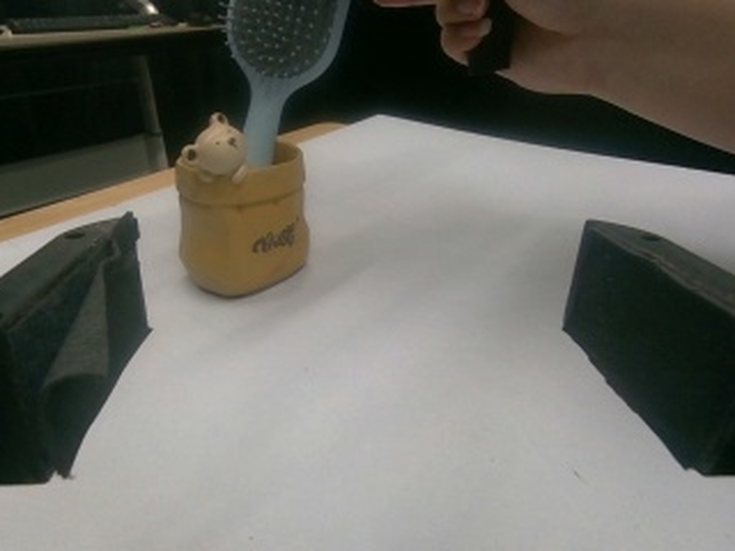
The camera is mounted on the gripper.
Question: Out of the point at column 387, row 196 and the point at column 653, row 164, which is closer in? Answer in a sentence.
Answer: Out of the point at column 387, row 196 and the point at column 653, row 164, closest to the camera is the point at column 387, row 196.

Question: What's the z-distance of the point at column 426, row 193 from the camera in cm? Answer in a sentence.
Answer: The distance from the camera to the point at column 426, row 193 is 46 centimeters.

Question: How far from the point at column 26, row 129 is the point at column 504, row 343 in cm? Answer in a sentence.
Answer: The straight-line distance between the point at column 504, row 343 and the point at column 26, row 129 is 180 centimeters.

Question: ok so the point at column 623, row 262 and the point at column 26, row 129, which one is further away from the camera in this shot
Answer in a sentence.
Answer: Given the point at column 623, row 262 and the point at column 26, row 129, the farther one from the lens is the point at column 26, row 129.

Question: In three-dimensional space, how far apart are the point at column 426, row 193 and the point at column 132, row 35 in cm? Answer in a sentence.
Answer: The vector from the point at column 426, row 193 to the point at column 132, row 35 has a length of 104 centimeters.

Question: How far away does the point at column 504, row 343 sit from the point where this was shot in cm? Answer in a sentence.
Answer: Along the camera's viewing axis, the point at column 504, row 343 is 27 centimeters out.

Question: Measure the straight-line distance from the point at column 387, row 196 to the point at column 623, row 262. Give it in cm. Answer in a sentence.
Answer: The 3D distance between the point at column 387, row 196 and the point at column 623, row 262 comes to 37 centimeters.

